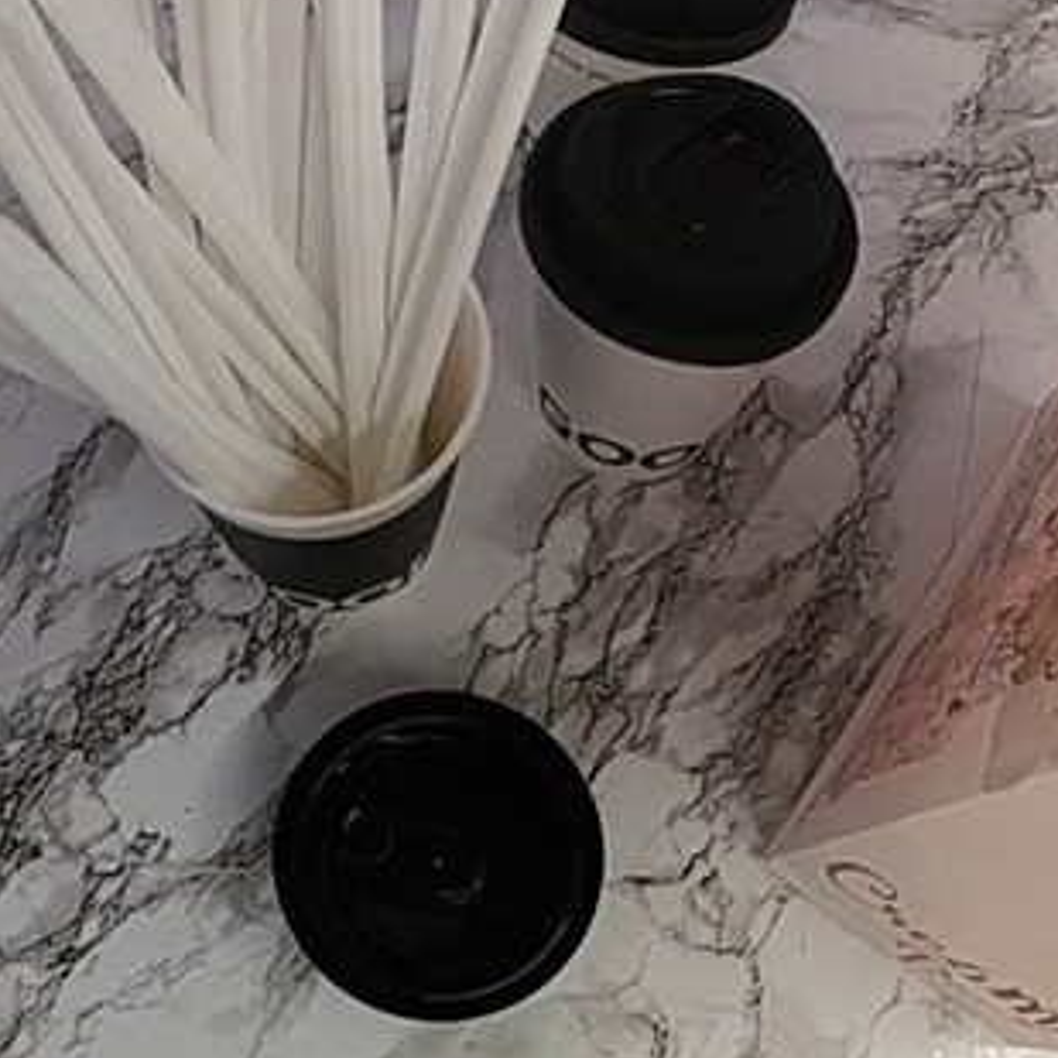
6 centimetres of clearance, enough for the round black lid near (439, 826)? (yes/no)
No
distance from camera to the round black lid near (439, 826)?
13 inches.
